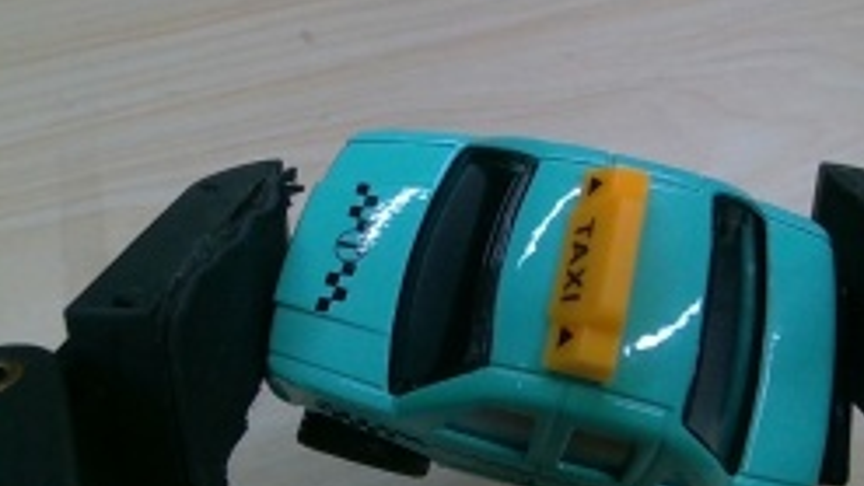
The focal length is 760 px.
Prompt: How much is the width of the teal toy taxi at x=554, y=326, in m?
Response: Approximately 0.034 m

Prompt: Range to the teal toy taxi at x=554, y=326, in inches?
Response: Approximately 2.7 in

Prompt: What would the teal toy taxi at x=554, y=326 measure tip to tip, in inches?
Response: Approximately 2.2 in

